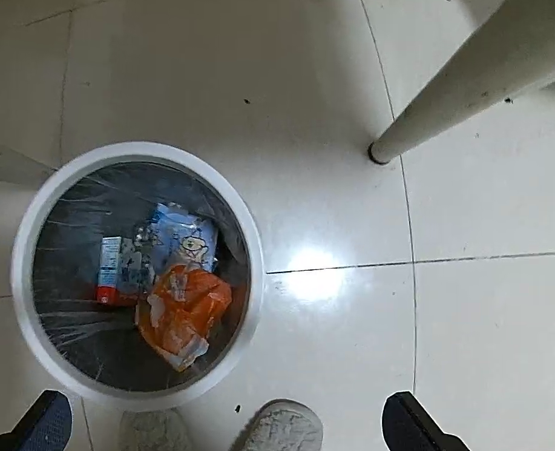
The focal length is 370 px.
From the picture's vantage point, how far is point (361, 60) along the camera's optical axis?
648mm

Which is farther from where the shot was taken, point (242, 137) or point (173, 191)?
point (242, 137)

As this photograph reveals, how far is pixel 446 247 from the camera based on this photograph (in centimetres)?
62.2

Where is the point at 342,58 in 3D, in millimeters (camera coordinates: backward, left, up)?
(-645, -127, 314)

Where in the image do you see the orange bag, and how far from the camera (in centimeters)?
(187, 310), 36.1 centimeters

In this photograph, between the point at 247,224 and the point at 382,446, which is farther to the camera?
the point at 382,446

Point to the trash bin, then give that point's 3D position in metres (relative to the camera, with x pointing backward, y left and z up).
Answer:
(23,264), at (-0.307, 0.250, -0.031)

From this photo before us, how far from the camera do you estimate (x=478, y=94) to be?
0.311 m

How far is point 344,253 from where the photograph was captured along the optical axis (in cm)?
60.5

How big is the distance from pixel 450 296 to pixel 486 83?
42.9 cm

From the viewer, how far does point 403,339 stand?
59.9cm

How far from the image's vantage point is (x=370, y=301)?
1.971ft

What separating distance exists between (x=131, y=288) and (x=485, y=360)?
643 millimetres

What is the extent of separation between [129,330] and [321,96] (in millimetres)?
493

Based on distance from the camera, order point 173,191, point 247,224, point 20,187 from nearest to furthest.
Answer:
point 247,224
point 173,191
point 20,187

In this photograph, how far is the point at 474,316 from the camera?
2.021 ft

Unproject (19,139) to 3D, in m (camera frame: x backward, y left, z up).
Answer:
(-0.579, 0.480, 0.187)

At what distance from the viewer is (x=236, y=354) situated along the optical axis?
312mm

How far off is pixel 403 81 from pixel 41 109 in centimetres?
68.3
